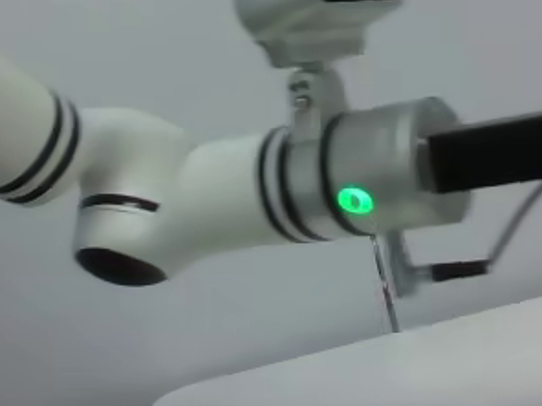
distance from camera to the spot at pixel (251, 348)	0.871m
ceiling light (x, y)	not in the image
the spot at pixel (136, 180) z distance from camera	0.602m
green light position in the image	(354, 202)
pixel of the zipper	not in this picture
